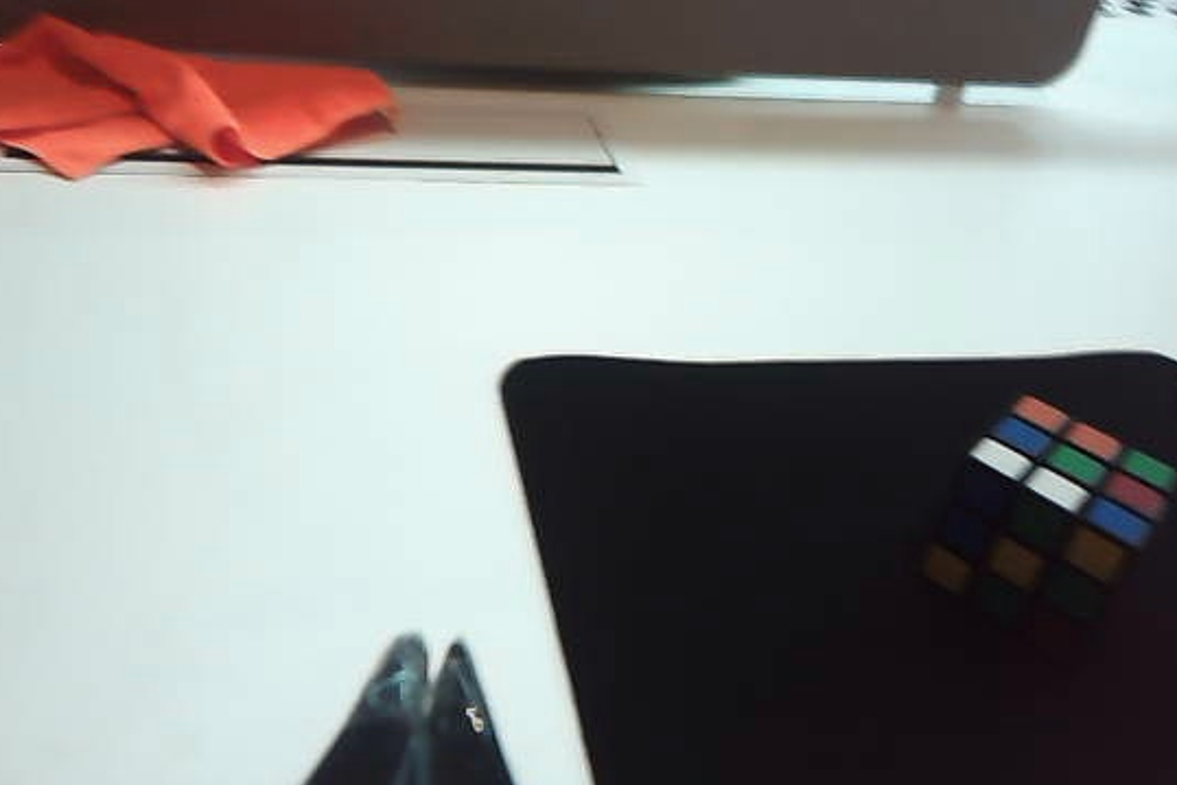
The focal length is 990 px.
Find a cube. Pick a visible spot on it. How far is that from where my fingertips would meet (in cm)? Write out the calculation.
Where the fingertips would meet: at (431, 680), depth ≈ 9.5 cm
Cube: at (1057, 508), depth ≈ 33.1 cm
Ahead = object depth - fingertip depth = 33.1 - 9.5 = 23.6 cm
Right of the fingertips ≈ 18.4 cm
Down from the fingertips ≈ 3.7 cm
Distance = sqrt(ahead^2 + right^2 + down^2) = sqrt(23.6^2 + 18.4^2 + 3.7^2) = 30.2 cm
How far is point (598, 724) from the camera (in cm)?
31.0
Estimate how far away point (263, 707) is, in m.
0.306
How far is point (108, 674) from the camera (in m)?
0.310
